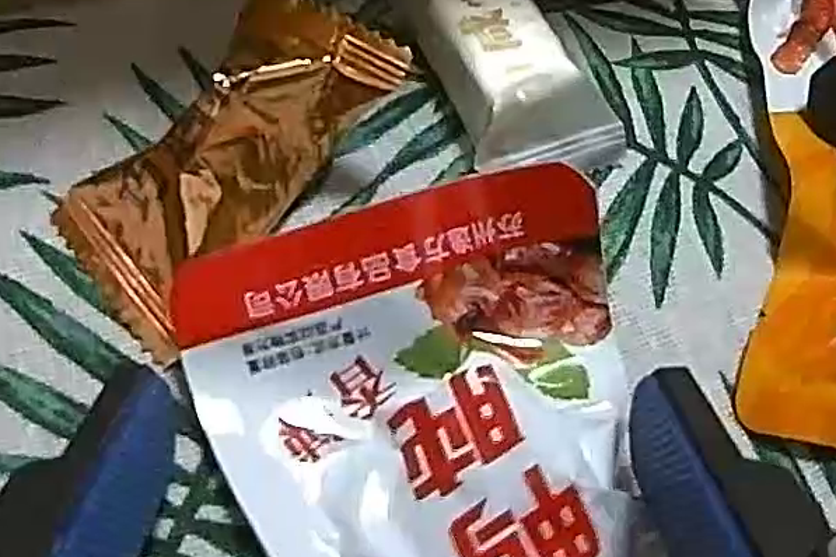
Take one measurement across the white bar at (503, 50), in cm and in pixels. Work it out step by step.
Actual span ~ 2.5 cm
Edge pixels: (441, 86), (550, 24)
Span in pixels = sqrt((550 - 441)**2 + (86 - 24)**2) = 125 px
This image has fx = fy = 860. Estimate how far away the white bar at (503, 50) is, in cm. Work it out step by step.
Distance = focal length * actual span / span in pixels = 860 * 2.5 / 125 = 17.2 cm
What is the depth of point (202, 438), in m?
0.122
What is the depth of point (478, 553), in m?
0.109
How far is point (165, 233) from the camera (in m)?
0.134
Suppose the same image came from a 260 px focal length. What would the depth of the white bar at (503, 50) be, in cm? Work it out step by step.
Distance = focal length * actual span / span in pixels = 260 * 2.5 / 125 = 5.2 cm
